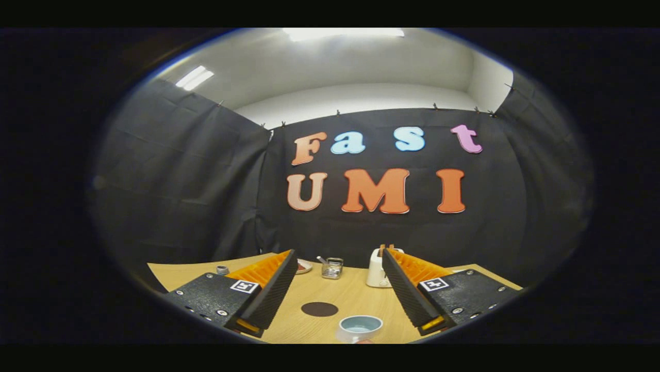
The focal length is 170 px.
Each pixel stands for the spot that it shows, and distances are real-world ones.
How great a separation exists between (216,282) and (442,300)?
11.3 cm

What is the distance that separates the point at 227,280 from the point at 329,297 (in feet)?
1.787

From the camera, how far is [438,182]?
755mm

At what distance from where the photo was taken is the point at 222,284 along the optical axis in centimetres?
6.2

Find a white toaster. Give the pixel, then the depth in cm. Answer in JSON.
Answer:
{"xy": [377, 271], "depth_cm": 53.5}

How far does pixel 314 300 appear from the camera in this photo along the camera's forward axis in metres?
0.447

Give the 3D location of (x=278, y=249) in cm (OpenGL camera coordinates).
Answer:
(-38.6, -45.4, -107.6)

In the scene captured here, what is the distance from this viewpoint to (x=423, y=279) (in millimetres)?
81

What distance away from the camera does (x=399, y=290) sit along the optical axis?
3.49 inches

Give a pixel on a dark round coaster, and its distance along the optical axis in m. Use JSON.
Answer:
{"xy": [319, 309], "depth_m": 0.386}

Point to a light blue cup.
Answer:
(359, 326)

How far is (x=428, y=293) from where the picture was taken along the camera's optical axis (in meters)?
0.058

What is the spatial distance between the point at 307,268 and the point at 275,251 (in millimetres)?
457

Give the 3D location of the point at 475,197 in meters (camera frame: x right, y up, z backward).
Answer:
(0.752, -0.025, -0.659)

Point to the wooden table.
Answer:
(356, 295)

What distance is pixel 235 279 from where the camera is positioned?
0.070 m

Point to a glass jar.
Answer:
[332,268]

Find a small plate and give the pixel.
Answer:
(304, 264)

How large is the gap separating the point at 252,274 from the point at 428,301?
0.103 m

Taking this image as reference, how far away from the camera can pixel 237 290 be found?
0.198ft
